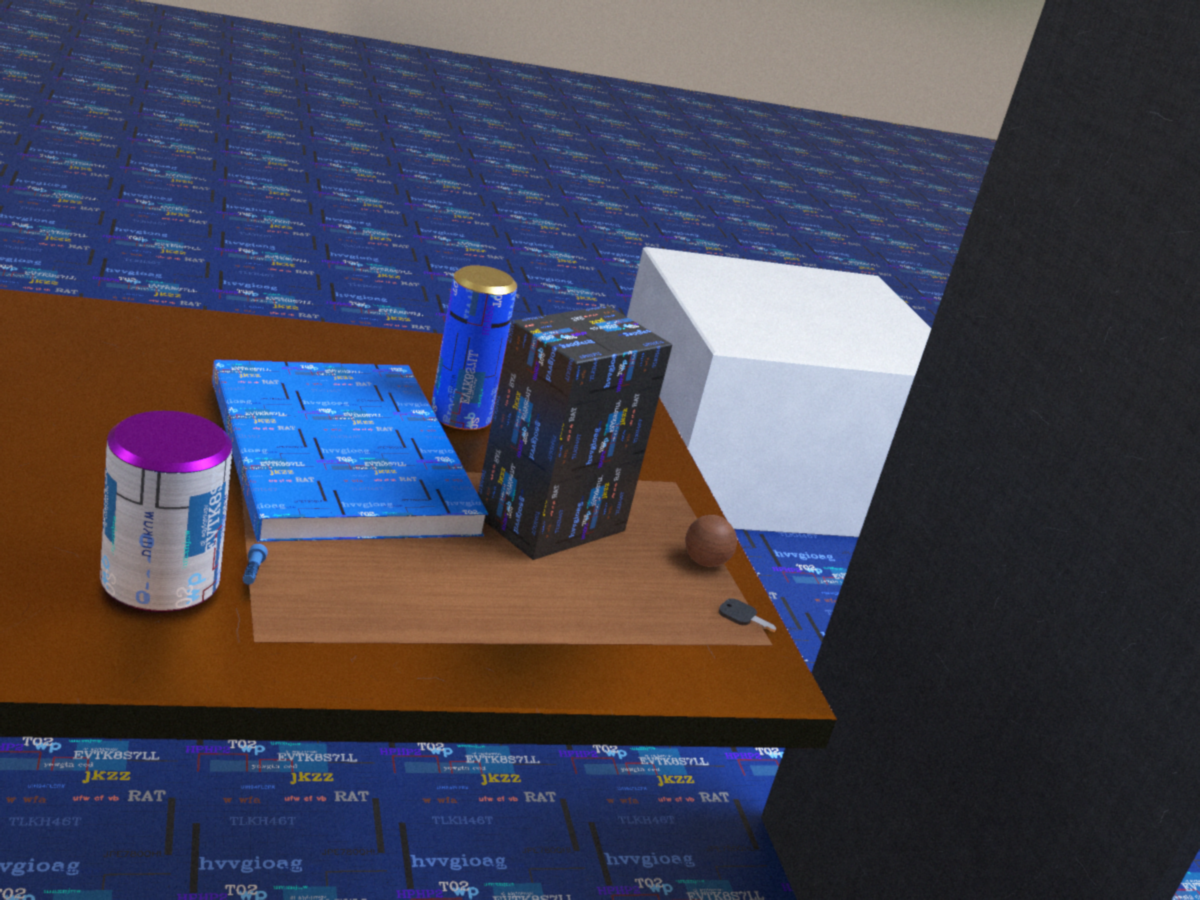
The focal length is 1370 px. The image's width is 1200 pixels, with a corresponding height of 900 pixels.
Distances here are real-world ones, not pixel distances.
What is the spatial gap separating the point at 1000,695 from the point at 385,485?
64.2 cm

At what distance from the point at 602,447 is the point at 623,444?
0.023 meters

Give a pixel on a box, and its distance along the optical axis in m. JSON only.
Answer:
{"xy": [570, 428], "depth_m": 0.967}

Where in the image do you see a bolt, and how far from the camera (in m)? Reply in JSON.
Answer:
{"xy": [254, 562], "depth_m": 0.920}

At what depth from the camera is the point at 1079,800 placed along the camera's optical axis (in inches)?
46.34

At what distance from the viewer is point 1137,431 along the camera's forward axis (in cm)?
114.1

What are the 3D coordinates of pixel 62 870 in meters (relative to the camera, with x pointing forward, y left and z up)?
(1.484, 0.583, -0.456)

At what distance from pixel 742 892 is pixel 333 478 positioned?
912 mm

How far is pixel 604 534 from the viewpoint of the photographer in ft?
3.475

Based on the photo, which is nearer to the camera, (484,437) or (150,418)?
(150,418)

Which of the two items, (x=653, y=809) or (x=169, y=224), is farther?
(x=169, y=224)

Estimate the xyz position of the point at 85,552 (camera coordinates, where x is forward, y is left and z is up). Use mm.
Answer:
(908, 341, -68)

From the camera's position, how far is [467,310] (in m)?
1.115

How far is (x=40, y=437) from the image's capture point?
3.348 ft

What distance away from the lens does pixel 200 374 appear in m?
1.161

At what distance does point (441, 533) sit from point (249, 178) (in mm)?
2766

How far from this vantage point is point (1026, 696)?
4.137 feet

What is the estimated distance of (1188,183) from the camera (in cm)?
110.5
